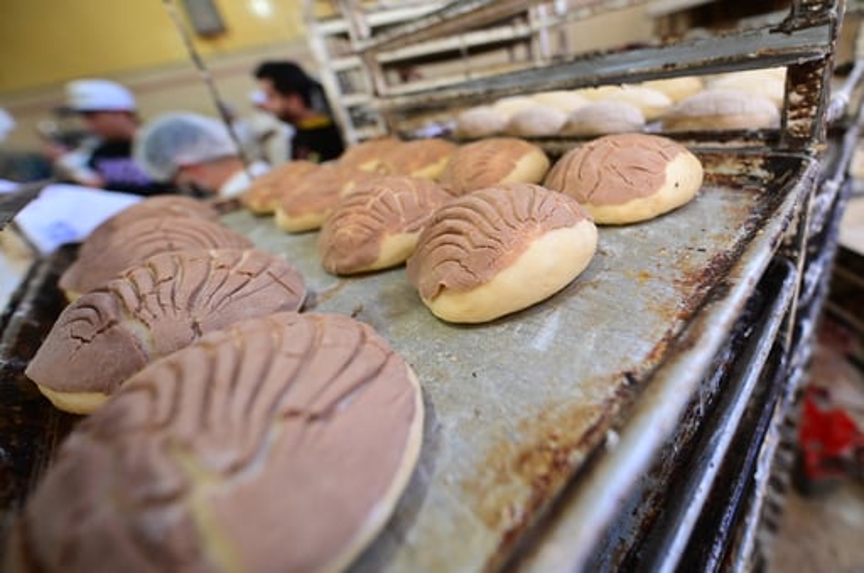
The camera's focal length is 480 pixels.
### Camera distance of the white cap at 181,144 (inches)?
46 inches

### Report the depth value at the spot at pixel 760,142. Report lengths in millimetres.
512 millimetres

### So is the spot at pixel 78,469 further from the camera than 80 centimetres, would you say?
no

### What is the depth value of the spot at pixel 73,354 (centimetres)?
44 centimetres

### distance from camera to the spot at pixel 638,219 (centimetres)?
51 centimetres

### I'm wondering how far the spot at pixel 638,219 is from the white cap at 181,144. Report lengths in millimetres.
1085 millimetres

